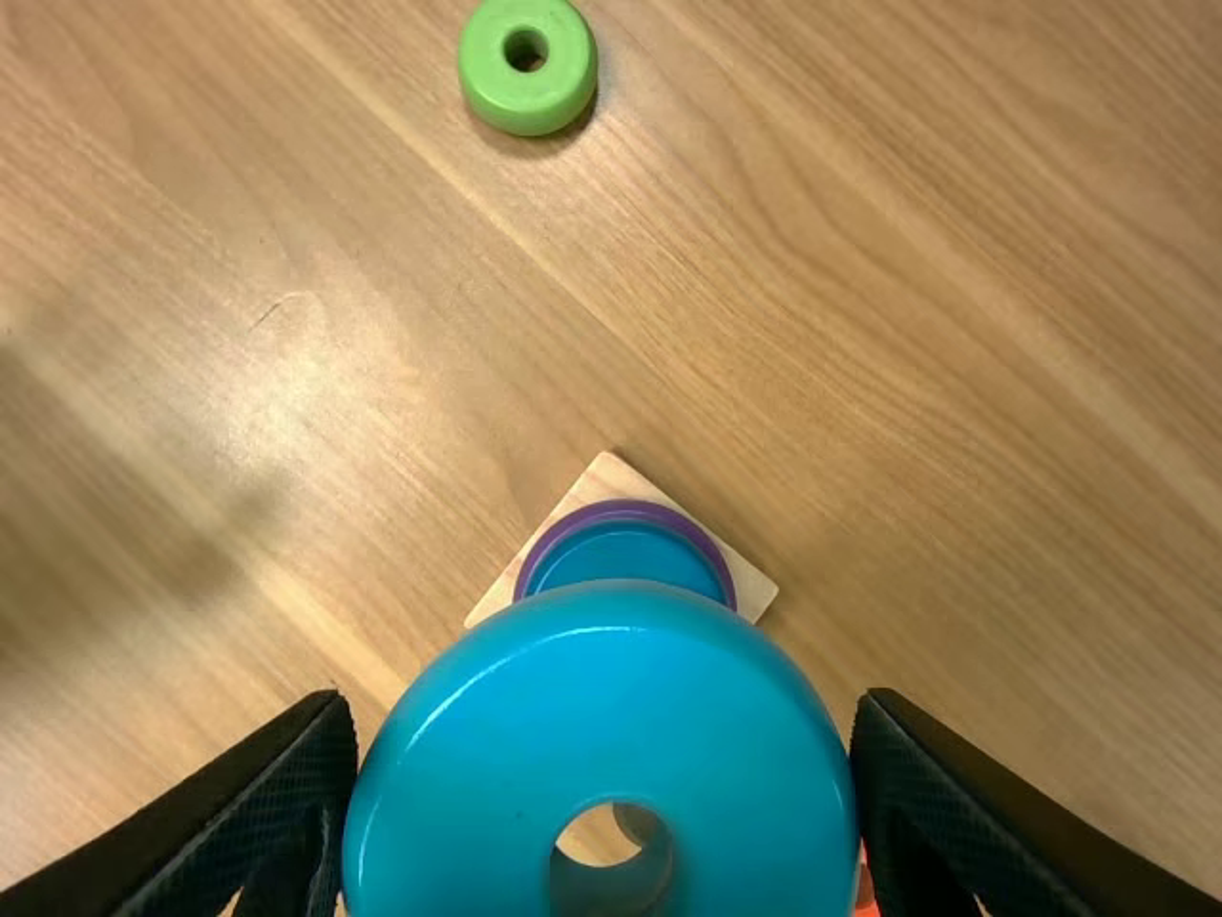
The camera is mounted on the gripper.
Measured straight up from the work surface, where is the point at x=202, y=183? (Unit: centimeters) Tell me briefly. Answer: It's 0.0 cm up.
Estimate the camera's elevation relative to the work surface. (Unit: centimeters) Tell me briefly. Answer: The camera is at 29.0 cm.
